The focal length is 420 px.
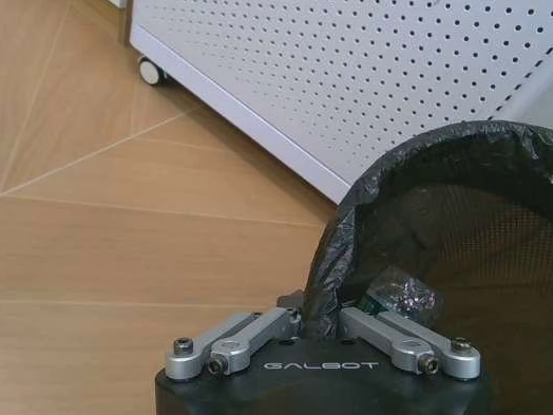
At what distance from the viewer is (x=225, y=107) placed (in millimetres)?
639

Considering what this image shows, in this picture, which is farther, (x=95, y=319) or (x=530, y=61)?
(x=95, y=319)

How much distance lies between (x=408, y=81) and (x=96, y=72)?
562 mm

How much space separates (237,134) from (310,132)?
227 mm

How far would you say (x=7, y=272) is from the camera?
1.564 ft

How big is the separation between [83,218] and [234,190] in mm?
223

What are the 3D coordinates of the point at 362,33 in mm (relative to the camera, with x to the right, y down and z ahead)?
(98, -199, 470)

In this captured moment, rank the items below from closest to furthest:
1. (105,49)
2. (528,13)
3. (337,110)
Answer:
1. (528,13)
2. (337,110)
3. (105,49)

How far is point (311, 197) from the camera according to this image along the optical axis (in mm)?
708

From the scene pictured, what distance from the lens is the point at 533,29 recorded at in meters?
0.381

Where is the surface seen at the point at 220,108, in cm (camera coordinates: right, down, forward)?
(-8.7, -15.4, 64.5)

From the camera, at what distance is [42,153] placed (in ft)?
1.961

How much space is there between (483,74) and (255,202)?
368 mm

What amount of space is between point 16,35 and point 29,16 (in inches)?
2.86

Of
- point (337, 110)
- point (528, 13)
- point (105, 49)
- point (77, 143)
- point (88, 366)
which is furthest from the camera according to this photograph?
point (105, 49)

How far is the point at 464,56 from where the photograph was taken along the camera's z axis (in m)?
0.422

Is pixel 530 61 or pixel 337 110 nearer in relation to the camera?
pixel 530 61

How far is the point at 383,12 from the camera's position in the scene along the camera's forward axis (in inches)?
17.60

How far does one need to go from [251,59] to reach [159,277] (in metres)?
0.317

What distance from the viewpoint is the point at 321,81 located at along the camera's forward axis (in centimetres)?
52.6

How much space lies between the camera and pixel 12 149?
586 millimetres

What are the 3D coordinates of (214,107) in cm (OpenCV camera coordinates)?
(-9.6, -15.8, 65.4)

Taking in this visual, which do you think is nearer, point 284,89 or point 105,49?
point 284,89
